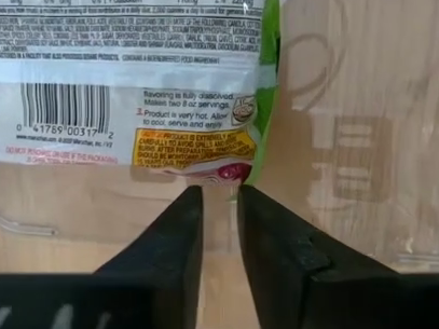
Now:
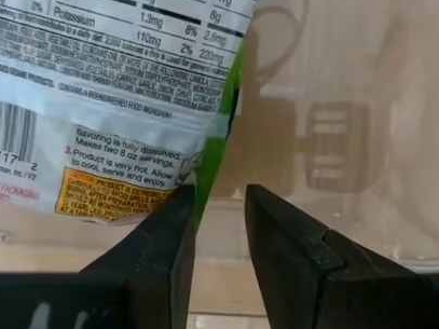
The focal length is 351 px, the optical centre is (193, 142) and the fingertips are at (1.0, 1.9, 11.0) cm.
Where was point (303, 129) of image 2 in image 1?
[330, 142]
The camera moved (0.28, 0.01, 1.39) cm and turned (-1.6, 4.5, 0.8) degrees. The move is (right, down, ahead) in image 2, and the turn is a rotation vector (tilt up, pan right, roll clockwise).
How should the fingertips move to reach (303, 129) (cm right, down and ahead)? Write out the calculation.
Same point in image 1: (330, 142)
Lens distortion: small
Without the rotation = (330, 142) rotated by (1.6, -4.5, -0.8) degrees = (299, 131)
Shift in x = 299 - 303 = -4 px, too small to triangulate
Estimated depth ≈ 12.0 cm
Right of the camera = (x - centre x) × depth / focal length = (303 - 193) × 12.0 / 351 = 3.8 cm
Down from the camera = (y - centre y) × depth / focal length = (129 - 142) × 12.0 / 351 = -0.4 cm
From the fingertips = (right, down, depth) - fingertips = (3.8, -0.4, 12.0) - (1.0, 1.9, 11.0) = (2.8, -2.3, 1.0) cm
Between the fingers? no
